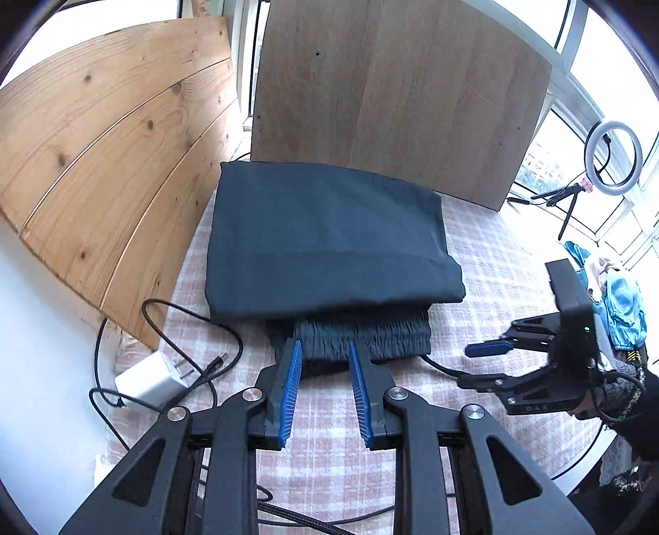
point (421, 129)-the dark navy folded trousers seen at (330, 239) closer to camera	The dark navy folded trousers seen at (330, 239).
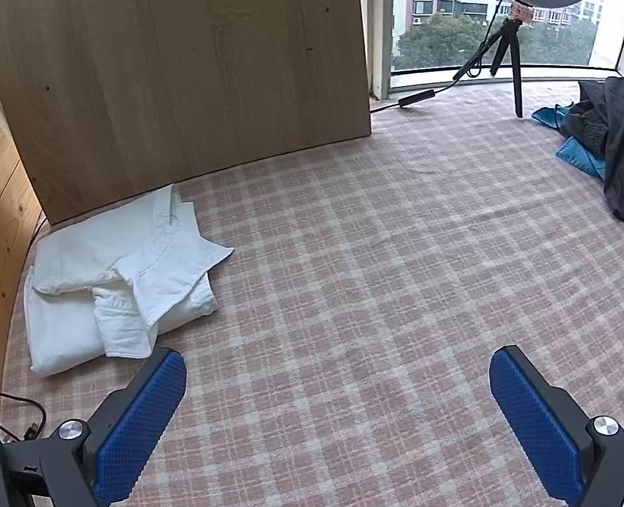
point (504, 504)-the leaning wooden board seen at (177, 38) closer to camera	Point (504, 504).
